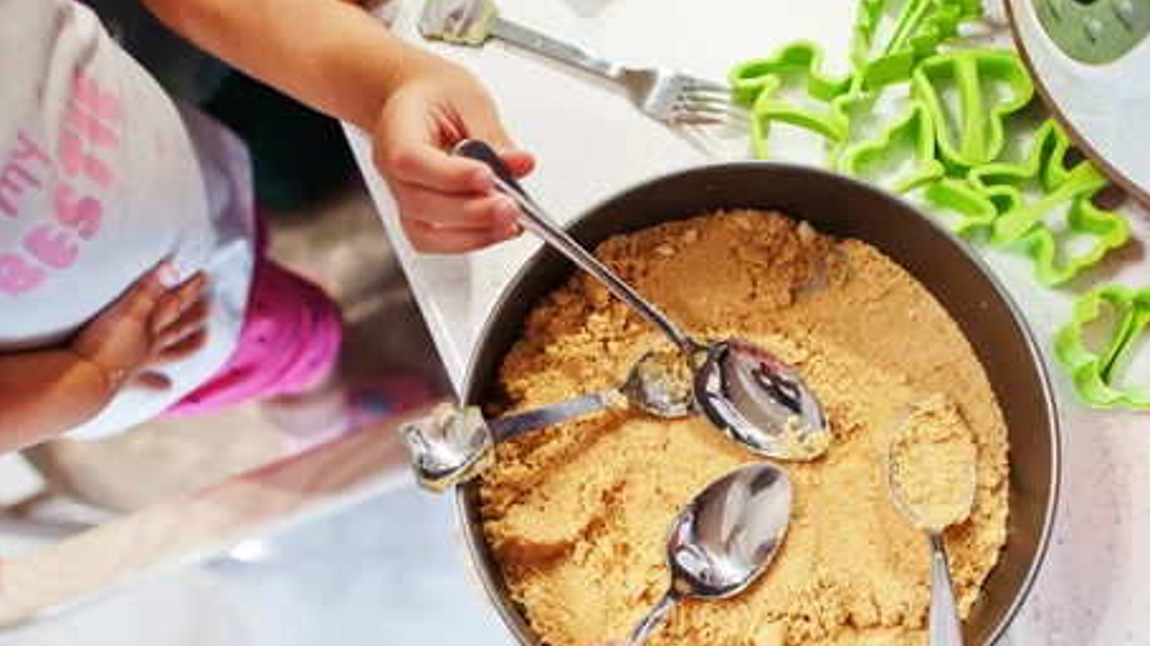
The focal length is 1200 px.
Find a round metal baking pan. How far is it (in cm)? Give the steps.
Position in the image: (910, 254)
Edges: (500, 305), (1057, 426)
Size in the image = √((1057 - 500)² + (426 - 305)²) = 570 px
True size ≈ 24.9 cm
Distance from the camera = focal length × true size / size in the image = 1200 × 24.9 / 570 = 52.4 cm
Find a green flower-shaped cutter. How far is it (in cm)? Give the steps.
Position in the image: (1055, 196)
Edges: (1011, 163), (1095, 262)
Size in the image = √((1095 - 1011)² + (262 - 163)²) = 130 px
True size ≈ 6.0 cm
Distance from the camera = focal length × true size / size in the image = 1200 × 6.0 / 130 = 55.4 cm
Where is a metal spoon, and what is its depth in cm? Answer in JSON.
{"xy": [941, 616], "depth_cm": 47.8}
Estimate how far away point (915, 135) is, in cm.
58.4
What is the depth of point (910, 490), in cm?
52.0
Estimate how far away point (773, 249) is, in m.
0.551
